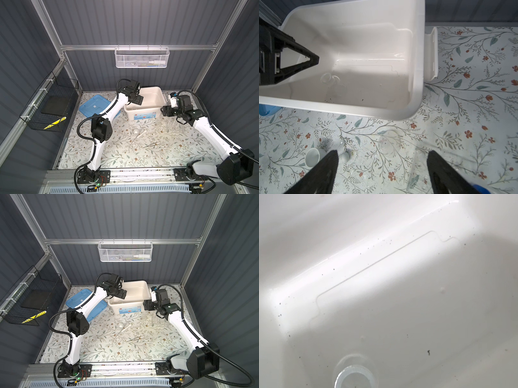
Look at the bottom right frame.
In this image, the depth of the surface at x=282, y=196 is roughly 12 cm.
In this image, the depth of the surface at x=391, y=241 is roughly 28 cm.
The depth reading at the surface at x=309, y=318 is 25 cm.
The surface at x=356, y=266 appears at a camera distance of 27 cm.
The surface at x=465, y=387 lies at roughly 27 cm from the camera.
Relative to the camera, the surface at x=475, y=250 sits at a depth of 29 cm.
